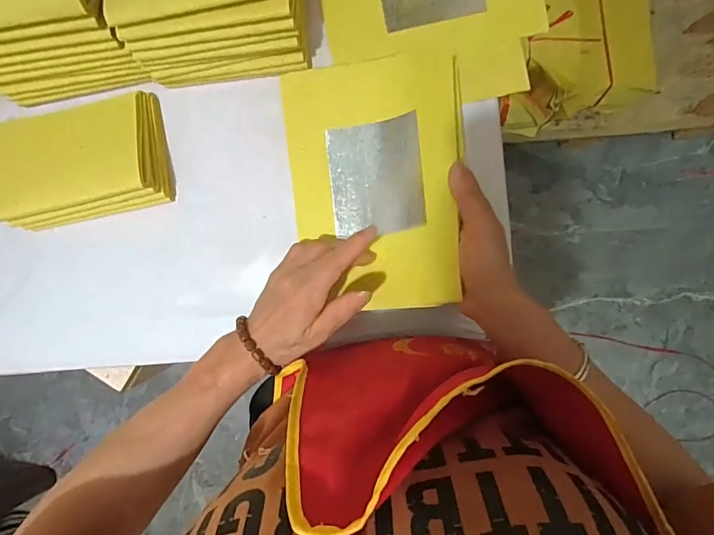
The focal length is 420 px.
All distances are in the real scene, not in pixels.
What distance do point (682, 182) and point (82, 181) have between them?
150.9 centimetres

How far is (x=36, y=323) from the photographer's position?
19.39 inches

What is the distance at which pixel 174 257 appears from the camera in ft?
1.70

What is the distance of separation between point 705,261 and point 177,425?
1545 mm

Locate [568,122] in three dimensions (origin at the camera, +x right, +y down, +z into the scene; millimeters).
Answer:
(598, -410, 1197)

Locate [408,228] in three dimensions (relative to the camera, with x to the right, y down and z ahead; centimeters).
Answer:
(4.4, -3.3, 36.4)

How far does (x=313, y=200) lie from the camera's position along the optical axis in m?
0.40

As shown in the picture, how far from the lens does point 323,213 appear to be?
39.7 cm

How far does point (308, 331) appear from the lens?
1.069ft

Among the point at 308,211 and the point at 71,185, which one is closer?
the point at 308,211

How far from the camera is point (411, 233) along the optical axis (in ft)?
1.19

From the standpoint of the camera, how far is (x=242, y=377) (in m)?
0.34

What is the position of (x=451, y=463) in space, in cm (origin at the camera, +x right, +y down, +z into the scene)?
(4.3, 9.0, 19.4)

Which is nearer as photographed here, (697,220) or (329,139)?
(329,139)

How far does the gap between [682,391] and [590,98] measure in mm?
914

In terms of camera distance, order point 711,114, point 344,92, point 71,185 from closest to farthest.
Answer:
1. point 344,92
2. point 71,185
3. point 711,114

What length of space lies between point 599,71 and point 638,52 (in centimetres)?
11.8

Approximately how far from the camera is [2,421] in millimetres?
1408

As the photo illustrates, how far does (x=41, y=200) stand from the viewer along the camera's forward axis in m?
0.45

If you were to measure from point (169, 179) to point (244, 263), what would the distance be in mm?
128

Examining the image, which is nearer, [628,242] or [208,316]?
[208,316]

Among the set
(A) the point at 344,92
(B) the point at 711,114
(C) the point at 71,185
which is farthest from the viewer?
(B) the point at 711,114

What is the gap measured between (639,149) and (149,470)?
1.45 meters
